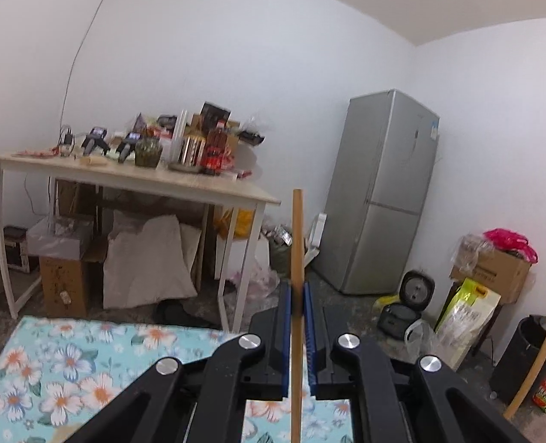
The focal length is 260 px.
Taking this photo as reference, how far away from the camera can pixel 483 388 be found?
88.6 centimetres

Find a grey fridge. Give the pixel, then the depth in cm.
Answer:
[378, 192], 176.9 cm

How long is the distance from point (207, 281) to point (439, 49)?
309.3cm

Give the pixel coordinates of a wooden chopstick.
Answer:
(297, 265)

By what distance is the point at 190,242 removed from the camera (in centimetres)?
140.8

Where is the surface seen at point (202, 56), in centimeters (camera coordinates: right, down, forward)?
(-59.6, -134.5, 180.0)

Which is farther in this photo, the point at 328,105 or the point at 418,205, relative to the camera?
the point at 328,105

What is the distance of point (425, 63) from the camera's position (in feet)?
6.896

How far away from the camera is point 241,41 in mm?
1845

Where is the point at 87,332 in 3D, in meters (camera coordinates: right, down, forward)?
(-0.305, 0.175, 0.321)

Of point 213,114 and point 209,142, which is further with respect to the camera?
point 213,114

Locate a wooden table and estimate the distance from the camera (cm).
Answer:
(130, 179), 73.7 cm

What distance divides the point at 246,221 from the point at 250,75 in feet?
3.977

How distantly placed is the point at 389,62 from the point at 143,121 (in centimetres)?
241.0

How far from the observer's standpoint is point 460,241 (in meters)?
1.363

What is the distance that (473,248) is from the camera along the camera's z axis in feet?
4.041

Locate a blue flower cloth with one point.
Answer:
(57, 376)

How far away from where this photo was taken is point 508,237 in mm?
1067

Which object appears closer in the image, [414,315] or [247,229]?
[414,315]

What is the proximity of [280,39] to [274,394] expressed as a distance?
248.8 cm

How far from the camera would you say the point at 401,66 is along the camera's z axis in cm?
226.5
